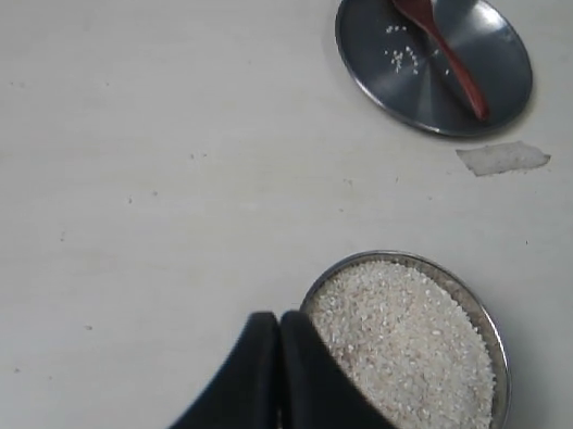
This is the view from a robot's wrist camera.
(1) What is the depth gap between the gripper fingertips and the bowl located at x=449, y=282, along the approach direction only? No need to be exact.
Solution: roughly 23 cm
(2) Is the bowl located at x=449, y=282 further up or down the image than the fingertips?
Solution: up
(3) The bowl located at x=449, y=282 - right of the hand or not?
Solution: yes
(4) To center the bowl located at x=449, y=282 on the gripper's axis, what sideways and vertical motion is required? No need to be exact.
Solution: 12 cm right; 11 cm down
